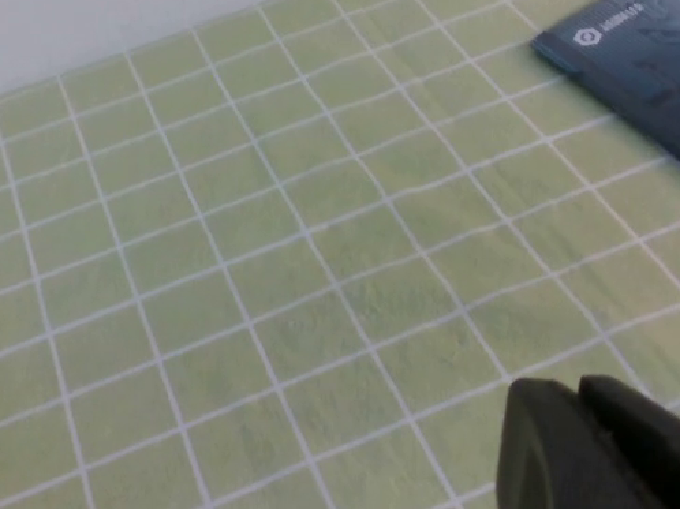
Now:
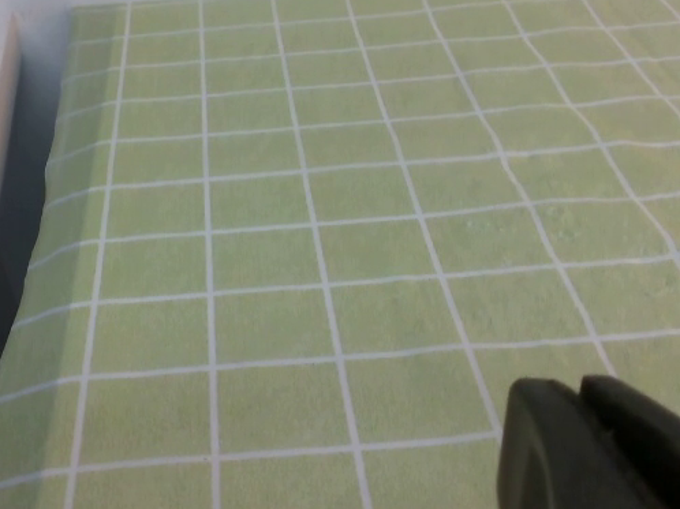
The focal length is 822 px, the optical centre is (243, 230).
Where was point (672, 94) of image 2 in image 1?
[438, 120]
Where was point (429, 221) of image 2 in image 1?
[257, 327]
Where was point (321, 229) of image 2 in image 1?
[166, 363]
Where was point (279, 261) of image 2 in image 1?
[135, 412]
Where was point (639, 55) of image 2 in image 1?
[404, 78]
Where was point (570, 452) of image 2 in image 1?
on the gripper
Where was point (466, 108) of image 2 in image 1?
[266, 182]
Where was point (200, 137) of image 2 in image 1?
[32, 282]
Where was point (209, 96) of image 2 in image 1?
[29, 227]
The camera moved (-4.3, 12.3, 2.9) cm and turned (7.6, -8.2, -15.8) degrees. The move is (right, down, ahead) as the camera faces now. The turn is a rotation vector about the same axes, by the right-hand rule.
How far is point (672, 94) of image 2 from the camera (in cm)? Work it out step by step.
Same point in image 1: (438, 120)
Lens distortion: small
Without the rotation = (438, 120) rotated by (-7.6, 8.2, 15.8) degrees = (574, 302)
Shift in y = 302 − 94 = 208 px
Pixels from centre = 302 − 230 = 72 px
Depth = (focal length × move down − pixels from centre × move ahead) ÷ shift = (822 × 12.3 − 72 × 2.9) ÷ 208 = (10110.6 − 208.8) ÷ 208 = 9901.8 ÷ 208 = 47.6 cm
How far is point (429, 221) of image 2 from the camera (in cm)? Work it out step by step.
Same point in image 1: (257, 327)
Lens distortion: small
Without the rotation = (257, 327) rotated by (-7.6, 8.2, 15.8) degrees = (333, 457)
Shift in y = 457 − 221 = 236 px
Pixels from centre = 457 − 230 = 227 px
Depth = (focal length × move down − pixels from centre × move ahead) ÷ shift = (822 × 12.3 − 227 × 2.9) ÷ 236 = (10110.6 − 658.3) ÷ 236 = 9452.3 ÷ 236 = 40.1 cm
